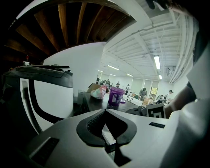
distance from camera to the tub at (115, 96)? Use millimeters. Approximately 480 mm.
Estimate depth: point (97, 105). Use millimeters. Approximately 424 mm.
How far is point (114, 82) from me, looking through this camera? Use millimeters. Approximately 4877 mm.
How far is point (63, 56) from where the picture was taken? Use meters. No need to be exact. Approximately 1.04 m.
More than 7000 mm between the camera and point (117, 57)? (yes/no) No.
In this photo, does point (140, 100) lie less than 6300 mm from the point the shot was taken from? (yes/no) Yes.
